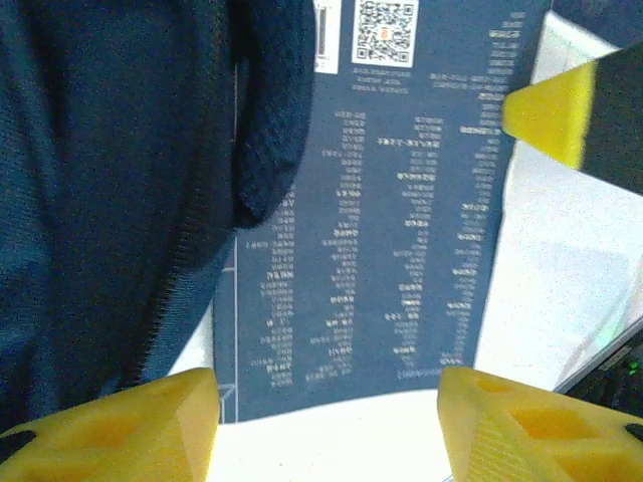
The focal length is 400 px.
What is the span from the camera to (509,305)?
26.2 cm

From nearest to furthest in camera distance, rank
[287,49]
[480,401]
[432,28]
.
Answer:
[480,401], [287,49], [432,28]

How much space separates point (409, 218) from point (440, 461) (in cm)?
17.1

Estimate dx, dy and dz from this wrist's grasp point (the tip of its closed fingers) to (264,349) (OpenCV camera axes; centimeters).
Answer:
(-2.6, 1.3, 7.8)

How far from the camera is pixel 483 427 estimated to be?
0.07 meters

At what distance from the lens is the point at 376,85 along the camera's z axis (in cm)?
16.3

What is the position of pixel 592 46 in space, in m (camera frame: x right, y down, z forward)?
(0.178, -0.128, 0.258)

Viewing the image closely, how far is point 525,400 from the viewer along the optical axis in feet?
0.24

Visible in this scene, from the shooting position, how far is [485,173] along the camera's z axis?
0.18 meters

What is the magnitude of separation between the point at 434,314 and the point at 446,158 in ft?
0.25

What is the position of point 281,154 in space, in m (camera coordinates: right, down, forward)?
(-0.011, -0.023, 0.107)

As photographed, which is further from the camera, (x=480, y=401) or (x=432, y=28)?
(x=432, y=28)

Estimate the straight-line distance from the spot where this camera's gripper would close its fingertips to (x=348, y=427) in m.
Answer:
0.13

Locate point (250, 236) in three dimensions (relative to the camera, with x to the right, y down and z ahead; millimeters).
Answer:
(-29, -2, 161)

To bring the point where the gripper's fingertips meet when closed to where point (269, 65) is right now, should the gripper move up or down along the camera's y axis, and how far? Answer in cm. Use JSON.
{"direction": "up", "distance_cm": 8.0}

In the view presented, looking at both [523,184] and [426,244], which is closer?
[426,244]

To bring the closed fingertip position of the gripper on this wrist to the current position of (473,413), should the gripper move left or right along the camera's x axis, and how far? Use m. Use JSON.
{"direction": "right", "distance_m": 0.027}

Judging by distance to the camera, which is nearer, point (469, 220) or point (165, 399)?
point (165, 399)

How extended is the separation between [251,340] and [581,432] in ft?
0.42

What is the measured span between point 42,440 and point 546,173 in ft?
0.94

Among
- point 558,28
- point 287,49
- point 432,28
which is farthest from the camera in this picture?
point 558,28

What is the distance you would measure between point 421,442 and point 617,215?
242 millimetres

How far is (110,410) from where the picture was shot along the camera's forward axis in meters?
0.07

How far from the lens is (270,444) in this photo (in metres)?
0.19

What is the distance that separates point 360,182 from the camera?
0.17m

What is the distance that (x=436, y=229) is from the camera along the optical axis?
0.19 metres

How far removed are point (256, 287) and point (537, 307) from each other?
0.705ft
